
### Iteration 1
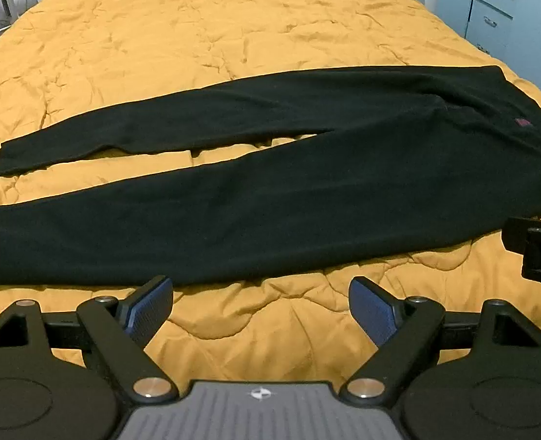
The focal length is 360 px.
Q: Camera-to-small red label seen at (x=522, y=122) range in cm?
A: 45.4 cm
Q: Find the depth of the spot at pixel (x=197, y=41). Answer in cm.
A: 74.5 cm
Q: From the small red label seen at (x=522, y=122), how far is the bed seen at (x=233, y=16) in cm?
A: 75.1 cm
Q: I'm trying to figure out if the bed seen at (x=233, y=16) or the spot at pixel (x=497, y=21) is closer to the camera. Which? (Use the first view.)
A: The bed seen at (x=233, y=16)

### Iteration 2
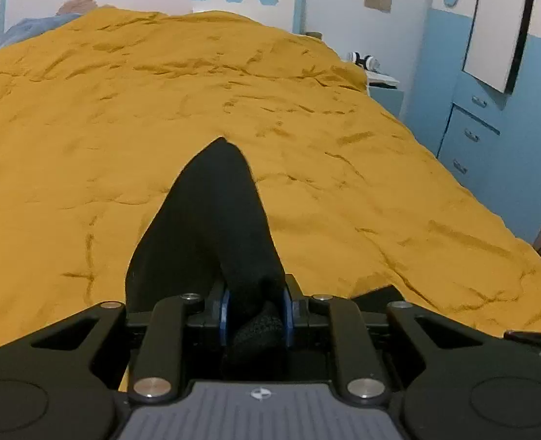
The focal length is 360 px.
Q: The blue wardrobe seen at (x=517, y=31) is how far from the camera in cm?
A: 116.0 cm
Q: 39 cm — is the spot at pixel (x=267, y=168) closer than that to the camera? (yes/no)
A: No
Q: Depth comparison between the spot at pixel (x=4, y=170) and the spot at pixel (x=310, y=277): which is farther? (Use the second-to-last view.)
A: The spot at pixel (x=4, y=170)
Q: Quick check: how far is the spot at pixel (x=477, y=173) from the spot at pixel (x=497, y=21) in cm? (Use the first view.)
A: 180.4 cm
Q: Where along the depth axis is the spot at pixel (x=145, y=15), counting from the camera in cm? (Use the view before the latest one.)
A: 95.8 cm
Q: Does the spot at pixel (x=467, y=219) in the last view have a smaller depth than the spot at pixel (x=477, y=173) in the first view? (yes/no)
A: No
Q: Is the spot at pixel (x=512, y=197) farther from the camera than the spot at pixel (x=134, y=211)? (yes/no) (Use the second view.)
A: Yes
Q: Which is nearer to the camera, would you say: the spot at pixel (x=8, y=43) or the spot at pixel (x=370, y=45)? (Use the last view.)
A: The spot at pixel (x=8, y=43)
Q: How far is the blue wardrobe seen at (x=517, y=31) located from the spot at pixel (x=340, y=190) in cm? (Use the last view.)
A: 136.6 cm
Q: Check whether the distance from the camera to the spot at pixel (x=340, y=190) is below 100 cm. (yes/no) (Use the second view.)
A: Yes
